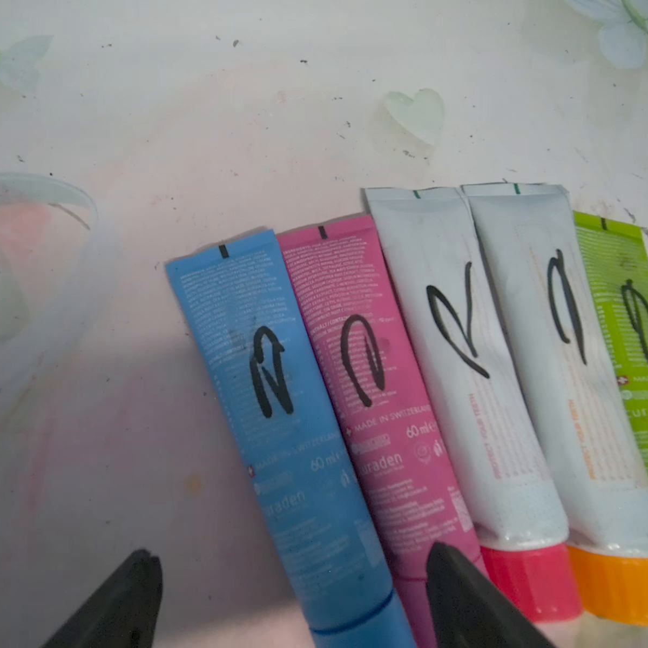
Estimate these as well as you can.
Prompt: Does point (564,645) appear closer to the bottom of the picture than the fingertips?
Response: Yes.

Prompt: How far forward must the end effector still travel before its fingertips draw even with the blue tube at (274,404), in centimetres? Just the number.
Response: 3.8

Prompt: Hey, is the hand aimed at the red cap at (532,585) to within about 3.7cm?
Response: No.

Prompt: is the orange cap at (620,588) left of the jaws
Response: No.

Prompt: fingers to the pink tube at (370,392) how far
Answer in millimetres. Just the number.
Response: 54

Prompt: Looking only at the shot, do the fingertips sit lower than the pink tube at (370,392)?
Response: Yes.

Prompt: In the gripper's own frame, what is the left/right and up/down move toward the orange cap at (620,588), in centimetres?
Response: 10.6 right / 3.0 down

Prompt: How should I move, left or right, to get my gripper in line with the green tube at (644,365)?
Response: right

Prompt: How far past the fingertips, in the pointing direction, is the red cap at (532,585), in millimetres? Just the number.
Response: 6

